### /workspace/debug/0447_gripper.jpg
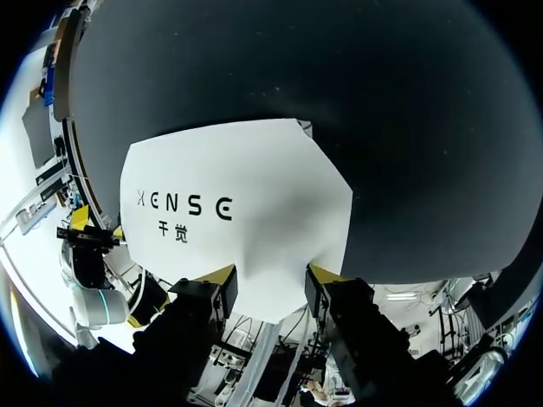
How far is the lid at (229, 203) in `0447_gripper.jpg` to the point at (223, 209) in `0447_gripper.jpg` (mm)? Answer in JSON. {"answer_mm": 7}
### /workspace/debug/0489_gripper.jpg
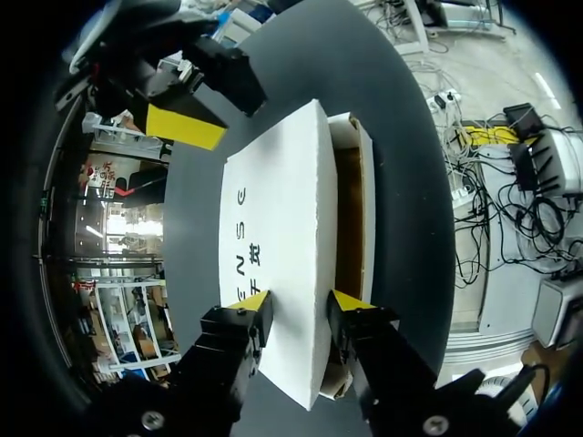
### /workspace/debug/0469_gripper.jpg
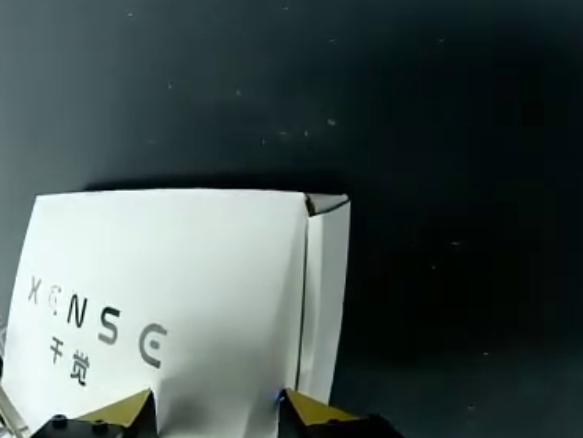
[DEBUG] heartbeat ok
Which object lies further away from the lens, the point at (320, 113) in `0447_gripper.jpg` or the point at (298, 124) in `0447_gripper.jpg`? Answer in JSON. {"answer": "point at (320, 113) in `0447_gripper.jpg`"}
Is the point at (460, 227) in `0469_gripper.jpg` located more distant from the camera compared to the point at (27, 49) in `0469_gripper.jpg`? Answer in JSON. {"answer": false}
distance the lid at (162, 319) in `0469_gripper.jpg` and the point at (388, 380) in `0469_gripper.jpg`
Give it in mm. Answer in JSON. {"answer_mm": 104}
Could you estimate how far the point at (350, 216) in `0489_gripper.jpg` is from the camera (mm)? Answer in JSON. {"answer_mm": 138}
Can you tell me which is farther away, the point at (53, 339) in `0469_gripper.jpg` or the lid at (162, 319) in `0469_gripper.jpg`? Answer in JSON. {"answer": "point at (53, 339) in `0469_gripper.jpg`"}
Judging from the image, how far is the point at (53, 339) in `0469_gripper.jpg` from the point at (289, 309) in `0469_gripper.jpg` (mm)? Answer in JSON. {"answer_mm": 138}
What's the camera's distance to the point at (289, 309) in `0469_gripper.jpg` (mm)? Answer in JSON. {"answer_mm": 105}
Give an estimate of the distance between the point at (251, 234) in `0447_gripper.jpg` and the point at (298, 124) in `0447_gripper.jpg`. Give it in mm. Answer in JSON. {"answer_mm": 76}
